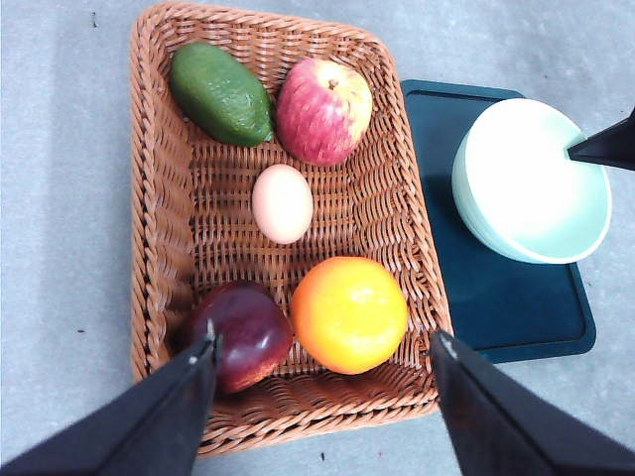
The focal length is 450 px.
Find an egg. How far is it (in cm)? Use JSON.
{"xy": [281, 197], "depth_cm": 31.4}
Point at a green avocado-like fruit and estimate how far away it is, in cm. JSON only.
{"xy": [214, 89], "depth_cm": 31.1}
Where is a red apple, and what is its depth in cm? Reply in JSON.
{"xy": [324, 101], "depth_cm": 31.1}
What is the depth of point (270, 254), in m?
0.340
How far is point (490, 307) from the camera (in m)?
0.392
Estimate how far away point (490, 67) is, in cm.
49.6
